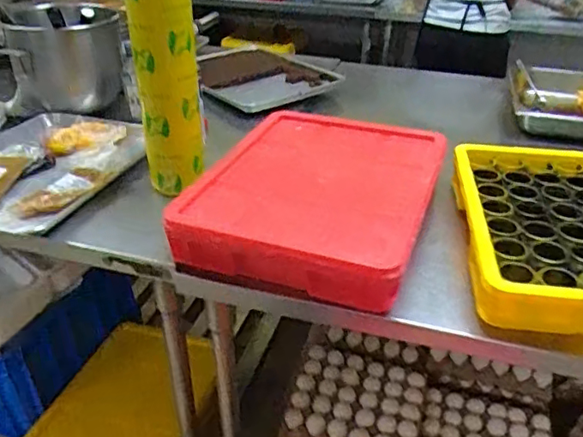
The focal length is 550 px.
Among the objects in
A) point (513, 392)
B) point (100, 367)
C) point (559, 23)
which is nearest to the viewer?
point (513, 392)

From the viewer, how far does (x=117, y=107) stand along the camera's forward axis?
1452 millimetres

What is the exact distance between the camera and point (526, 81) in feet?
4.92

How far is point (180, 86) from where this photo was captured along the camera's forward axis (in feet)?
3.01

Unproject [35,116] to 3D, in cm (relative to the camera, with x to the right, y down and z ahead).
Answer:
(-63.3, -25.1, 137.2)

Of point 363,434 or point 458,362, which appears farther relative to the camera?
point 458,362

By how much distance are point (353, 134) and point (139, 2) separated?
488 millimetres

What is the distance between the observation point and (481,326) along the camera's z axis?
78.7cm

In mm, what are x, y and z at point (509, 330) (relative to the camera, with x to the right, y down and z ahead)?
(299, 153, 750)

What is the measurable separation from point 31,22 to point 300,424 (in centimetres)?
109.0

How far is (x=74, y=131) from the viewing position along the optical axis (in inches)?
48.53

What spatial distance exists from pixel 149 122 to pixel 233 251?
0.35 metres

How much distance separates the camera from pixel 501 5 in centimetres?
219.6

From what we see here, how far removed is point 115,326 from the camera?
1707mm

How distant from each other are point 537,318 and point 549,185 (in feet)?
1.05

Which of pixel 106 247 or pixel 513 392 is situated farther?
pixel 513 392

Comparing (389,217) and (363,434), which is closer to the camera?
(389,217)

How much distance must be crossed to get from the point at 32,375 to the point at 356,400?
2.580 ft

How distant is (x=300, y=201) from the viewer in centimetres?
90.2

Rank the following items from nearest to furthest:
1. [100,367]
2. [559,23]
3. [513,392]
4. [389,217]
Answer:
[389,217]
[513,392]
[100,367]
[559,23]

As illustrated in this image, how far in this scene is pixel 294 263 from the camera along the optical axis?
2.546ft

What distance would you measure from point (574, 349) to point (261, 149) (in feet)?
2.09

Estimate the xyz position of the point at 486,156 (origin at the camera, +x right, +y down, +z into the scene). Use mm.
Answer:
(376, -120, 1056)
